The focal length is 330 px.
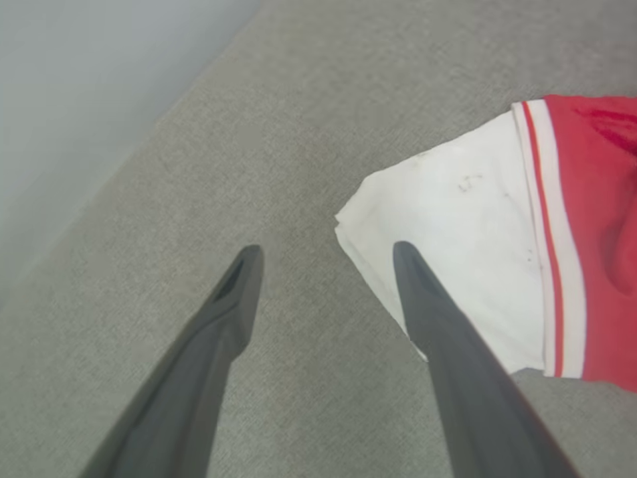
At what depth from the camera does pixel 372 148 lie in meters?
0.202

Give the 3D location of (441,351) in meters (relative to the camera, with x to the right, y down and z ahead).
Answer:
(0.027, 0.024, 0.070)

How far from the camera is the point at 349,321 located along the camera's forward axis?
19.3 cm

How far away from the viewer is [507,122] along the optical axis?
0.184 meters

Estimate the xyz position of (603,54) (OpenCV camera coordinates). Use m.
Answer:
(0.178, -0.116, 0.181)

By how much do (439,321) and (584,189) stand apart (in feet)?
0.513

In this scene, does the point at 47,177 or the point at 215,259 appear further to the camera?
the point at 47,177

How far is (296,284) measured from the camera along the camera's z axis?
0.201 metres

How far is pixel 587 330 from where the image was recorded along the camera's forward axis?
6.10 inches

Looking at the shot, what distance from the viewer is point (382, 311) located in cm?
19.0

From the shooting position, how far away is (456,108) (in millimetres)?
195

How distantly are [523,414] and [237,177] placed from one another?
20.2cm

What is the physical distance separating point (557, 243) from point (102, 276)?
0.941ft

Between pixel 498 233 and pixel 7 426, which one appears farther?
pixel 7 426

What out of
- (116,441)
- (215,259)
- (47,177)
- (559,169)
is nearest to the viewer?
(116,441)

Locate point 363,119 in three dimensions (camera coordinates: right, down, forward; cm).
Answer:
(2.9, -7.7, 20.6)

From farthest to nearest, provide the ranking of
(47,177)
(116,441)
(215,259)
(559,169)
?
(47,177)
(215,259)
(559,169)
(116,441)

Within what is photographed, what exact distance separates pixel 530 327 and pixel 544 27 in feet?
0.618

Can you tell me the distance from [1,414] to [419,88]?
369 millimetres

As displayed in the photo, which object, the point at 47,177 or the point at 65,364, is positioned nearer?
the point at 65,364

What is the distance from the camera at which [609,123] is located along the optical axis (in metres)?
0.166

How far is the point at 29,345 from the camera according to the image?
242mm

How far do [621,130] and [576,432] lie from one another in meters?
0.172
